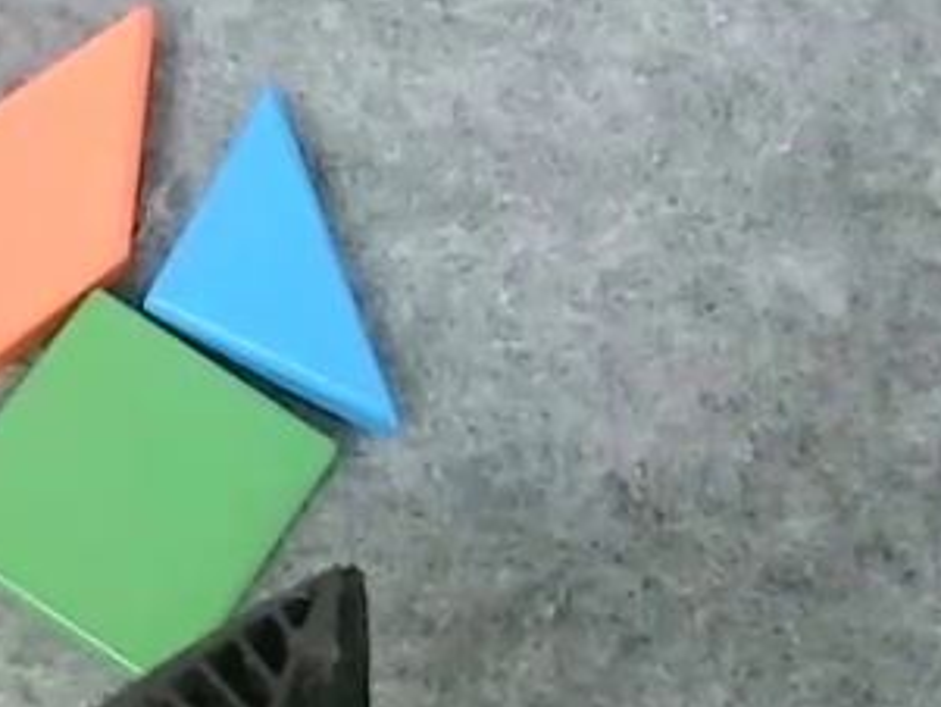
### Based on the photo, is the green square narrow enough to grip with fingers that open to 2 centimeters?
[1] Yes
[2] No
2

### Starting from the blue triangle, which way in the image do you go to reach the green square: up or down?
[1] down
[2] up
1

